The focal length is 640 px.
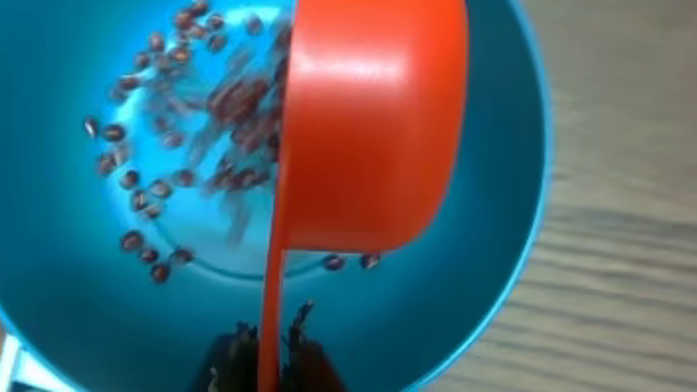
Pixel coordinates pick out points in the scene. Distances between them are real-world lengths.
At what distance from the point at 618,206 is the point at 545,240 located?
3.5 cm

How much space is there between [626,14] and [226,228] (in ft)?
0.658

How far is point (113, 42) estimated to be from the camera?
8.59 inches

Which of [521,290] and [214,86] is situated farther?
[521,290]

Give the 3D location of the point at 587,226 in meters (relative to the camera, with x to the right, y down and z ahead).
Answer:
(0.099, 0.012, 0.282)

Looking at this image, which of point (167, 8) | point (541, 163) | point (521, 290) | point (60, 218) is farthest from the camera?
point (521, 290)

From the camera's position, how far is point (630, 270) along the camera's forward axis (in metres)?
0.282

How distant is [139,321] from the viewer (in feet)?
0.675

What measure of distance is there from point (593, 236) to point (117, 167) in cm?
19.5

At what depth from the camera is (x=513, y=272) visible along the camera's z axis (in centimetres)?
17.2

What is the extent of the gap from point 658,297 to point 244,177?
0.583 feet

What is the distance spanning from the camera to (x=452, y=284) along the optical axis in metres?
0.193

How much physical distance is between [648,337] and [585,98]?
10.2 centimetres

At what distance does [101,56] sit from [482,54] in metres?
0.129

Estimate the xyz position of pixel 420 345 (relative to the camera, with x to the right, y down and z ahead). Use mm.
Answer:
(19, 40, 182)

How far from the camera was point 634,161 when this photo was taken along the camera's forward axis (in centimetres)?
28.6

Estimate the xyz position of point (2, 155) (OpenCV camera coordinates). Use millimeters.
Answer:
(-104, -12, 183)

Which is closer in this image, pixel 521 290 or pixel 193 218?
pixel 193 218

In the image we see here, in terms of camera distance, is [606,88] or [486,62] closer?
[486,62]

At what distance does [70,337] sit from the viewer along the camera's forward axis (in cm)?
17.7

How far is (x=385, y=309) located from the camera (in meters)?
0.211

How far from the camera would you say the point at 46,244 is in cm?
19.3

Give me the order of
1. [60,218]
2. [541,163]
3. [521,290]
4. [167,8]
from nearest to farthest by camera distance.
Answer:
[541,163] < [60,218] < [167,8] < [521,290]
